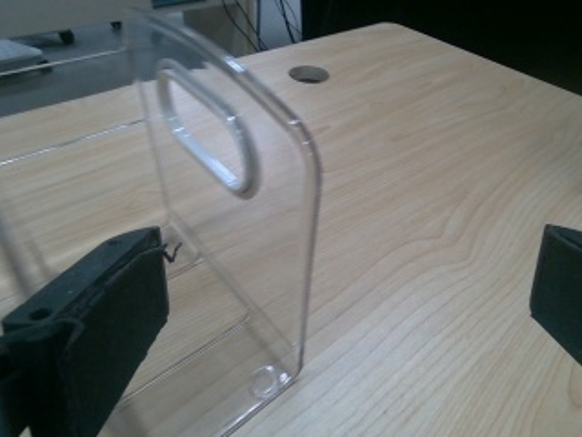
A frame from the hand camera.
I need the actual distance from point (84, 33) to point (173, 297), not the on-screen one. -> 224.2 cm
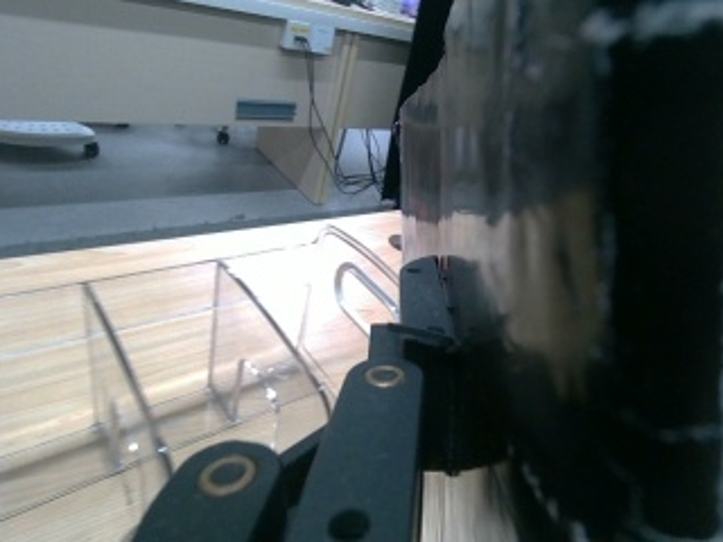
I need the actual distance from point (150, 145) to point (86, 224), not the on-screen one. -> 66.8 cm
